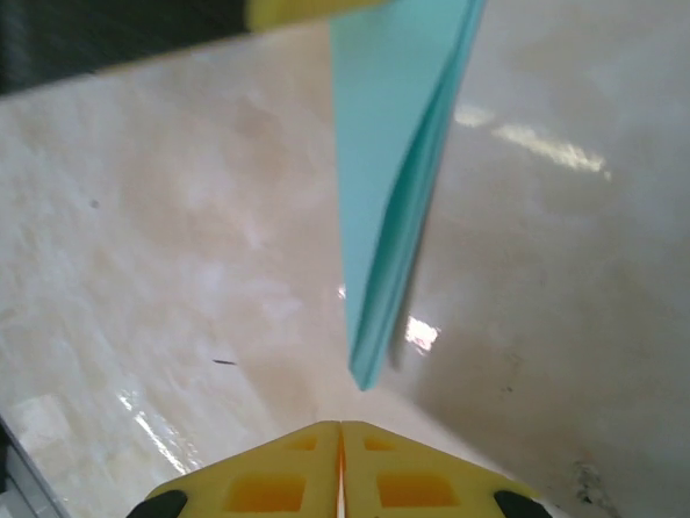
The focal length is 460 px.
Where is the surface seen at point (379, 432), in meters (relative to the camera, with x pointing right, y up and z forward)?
(0.006, -0.032, 0.082)

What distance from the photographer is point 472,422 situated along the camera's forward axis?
0.093m

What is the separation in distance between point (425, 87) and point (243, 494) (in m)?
0.071

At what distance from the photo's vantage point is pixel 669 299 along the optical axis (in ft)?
0.234

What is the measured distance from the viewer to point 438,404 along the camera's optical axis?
0.097 m

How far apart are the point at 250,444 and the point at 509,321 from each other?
8.6 cm

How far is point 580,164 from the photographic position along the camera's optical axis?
0.249 ft

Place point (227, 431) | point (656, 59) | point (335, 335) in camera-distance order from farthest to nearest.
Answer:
point (227, 431)
point (335, 335)
point (656, 59)

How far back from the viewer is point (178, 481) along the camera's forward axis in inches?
2.61

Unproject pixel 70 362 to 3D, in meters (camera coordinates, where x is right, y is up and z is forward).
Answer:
(-0.120, -0.045, 0.195)

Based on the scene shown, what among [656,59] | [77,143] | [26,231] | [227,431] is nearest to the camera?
[656,59]

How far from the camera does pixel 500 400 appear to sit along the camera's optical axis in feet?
0.293

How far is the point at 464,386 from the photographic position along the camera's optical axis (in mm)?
93

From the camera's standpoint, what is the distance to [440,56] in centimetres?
7.3

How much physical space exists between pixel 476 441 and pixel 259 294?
65 mm

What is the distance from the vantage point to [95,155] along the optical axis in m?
0.160

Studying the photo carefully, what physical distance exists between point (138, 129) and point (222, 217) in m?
0.045

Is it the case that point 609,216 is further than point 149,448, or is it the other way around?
point 149,448

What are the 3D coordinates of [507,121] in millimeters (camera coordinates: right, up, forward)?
(29, 24, 82)

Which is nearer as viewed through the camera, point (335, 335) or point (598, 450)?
point (598, 450)

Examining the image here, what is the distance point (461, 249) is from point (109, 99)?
0.419ft

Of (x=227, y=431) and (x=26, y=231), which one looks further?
(x=26, y=231)

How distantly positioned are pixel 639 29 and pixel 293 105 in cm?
6.8
